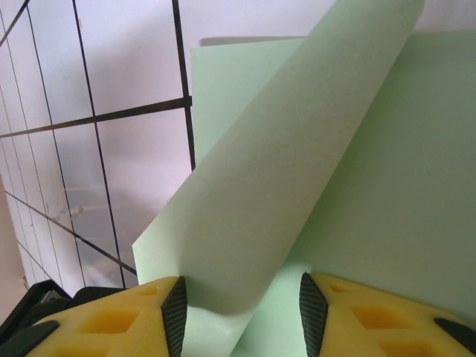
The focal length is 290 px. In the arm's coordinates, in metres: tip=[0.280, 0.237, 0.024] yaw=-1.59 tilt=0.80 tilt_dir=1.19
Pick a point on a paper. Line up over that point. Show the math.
Paper: at (225, 233)
Where the gripper would land: (244, 290)
Offset right in the image ≈ -0.002 m
Offset up in the image ≈ 0.019 m
Image right, in the arm's axes = (cos(yaw), sin(yaw)) = (cos(-1.59), sin(-1.59)) = (-0.019, -1.000)
Image up, in the arm's axes = (-sin(yaw), cos(yaw)) = (1.000, -0.019)
Move = offset right · image right + offset up · image up = -0.002 · (-0.019, -1.000) + 0.019 · (1.000, -0.019) = (0.019, 0.002) m
Target = tip + move = (0.280, 0.237) + (0.019, 0.002) = (0.299, 0.239) m
Distance to move = √(0.019² + 0.002²) = 0.019 m
Already lined up (within 0.02 m)? 0.019 < 0.02, so yes
